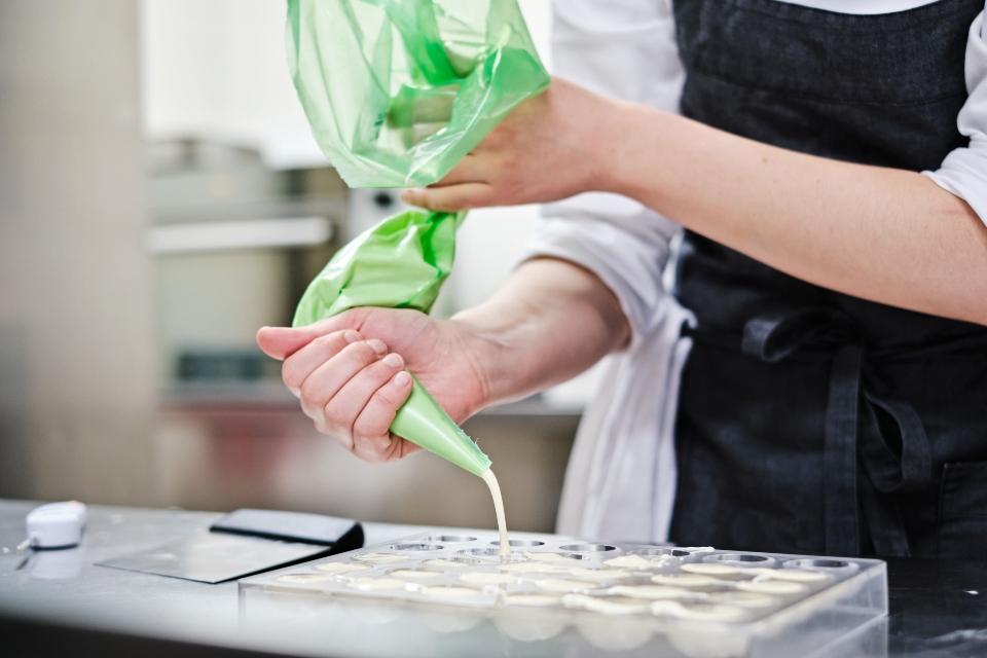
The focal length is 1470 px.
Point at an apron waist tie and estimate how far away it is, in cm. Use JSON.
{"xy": [846, 428], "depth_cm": 89.7}
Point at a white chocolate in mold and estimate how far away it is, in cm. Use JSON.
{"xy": [607, 605], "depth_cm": 61.7}
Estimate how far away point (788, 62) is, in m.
0.912
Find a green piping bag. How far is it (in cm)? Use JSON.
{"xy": [399, 284], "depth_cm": 84.4}
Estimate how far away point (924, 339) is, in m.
0.899
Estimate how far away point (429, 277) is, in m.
0.852
